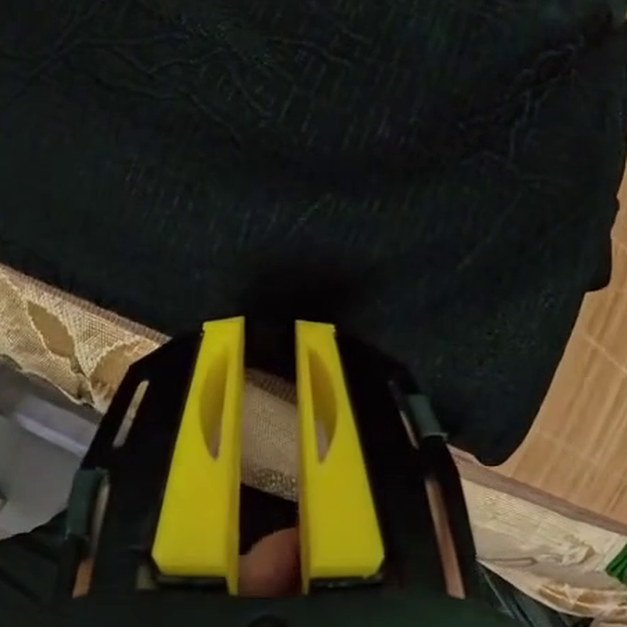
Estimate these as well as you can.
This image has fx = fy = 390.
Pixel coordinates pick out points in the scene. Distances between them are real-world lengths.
Question: What is the Euclidean distance between the spot at [181, 95] and the spot at [389, 110]?
Answer: 0.09 m

Question: Please verify whether the lens is less than 0.1 m from the spot at [3, 187]. Write 1 for yes and 0 for no.
Answer: 0

Question: what is distance of the spot at [504, 408] to the camera
Answer: 0.18 m

Question: Check whether the distance from the camera to the spot at [240, 165] is below 0.1 m. Write 1 for yes and 0 for no.
Answer: 0

Question: Estimate how far from the lens the spot at [389, 110] is.
Answer: 0.16 m

